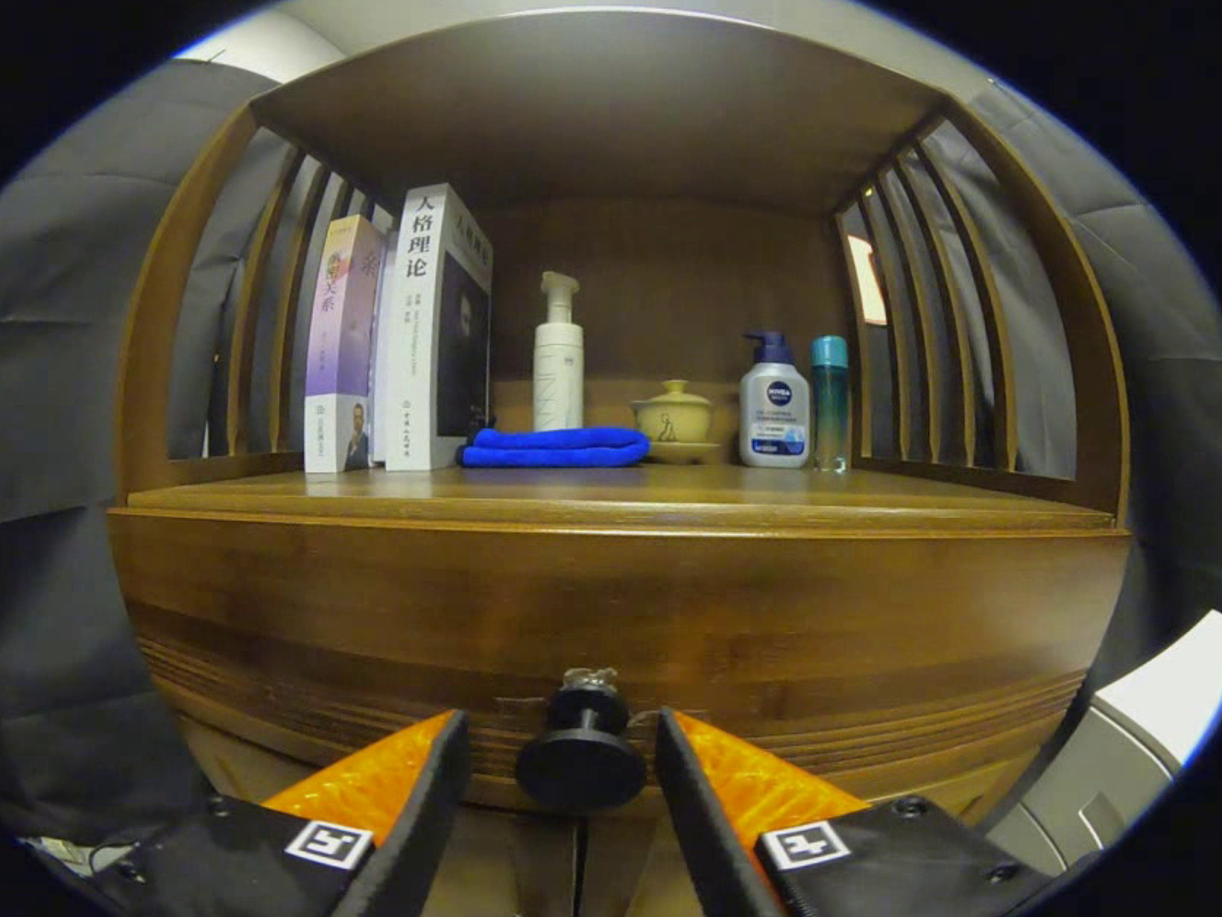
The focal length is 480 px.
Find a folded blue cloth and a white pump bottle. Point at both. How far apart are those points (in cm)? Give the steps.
Folded blue cloth: at (556, 448), depth ≈ 34.6 cm
White pump bottle: at (559, 356), depth ≈ 38.3 cm
Gap across the image ≈ 10.1 cm
Depth gap = 38.3 - 34.6 = 3.7 cm
Distance = sqrt(gap across the image^2 + depth gap^2) = sqrt(10.1^2 + 3.7^2) = 10.8 cm
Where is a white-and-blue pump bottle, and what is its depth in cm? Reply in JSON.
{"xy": [775, 402], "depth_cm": 37.8}
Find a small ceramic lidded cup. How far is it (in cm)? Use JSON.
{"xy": [674, 421], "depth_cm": 39.4}
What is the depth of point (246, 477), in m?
0.283
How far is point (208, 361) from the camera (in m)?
0.622
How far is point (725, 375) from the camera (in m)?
0.469
